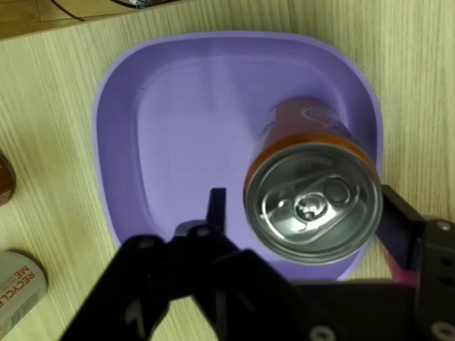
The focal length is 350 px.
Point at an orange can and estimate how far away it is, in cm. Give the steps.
Location: (311, 186)
Edge pixels: (252, 161), (381, 207)
Span in pixels = sqrt((381 - 252)**2 + (207 - 161)**2) = 137 px
True span ~ 5.4 cm
Distance = focal length * true span / span in pixels = 350 * 5.4 / 137 = 13.8 cm
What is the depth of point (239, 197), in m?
0.261
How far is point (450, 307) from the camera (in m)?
0.074
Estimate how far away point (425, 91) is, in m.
0.218
